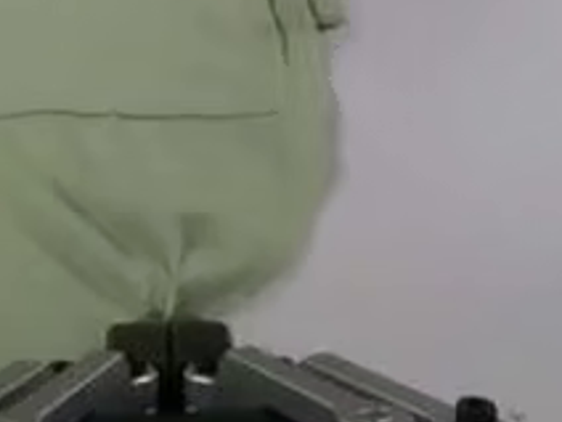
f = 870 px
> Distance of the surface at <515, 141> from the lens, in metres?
0.341 metres
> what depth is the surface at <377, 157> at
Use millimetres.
321 millimetres
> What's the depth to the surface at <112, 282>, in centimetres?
25.1 centimetres
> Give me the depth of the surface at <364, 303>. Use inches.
10.1 inches
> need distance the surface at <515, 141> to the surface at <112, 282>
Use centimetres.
17.1 centimetres
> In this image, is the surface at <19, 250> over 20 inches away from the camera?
Nope
